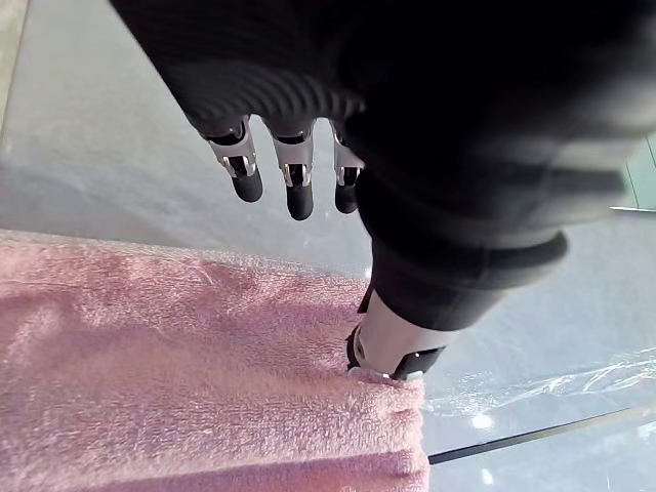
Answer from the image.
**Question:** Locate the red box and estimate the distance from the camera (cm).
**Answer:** No red box in view, so I can't say.

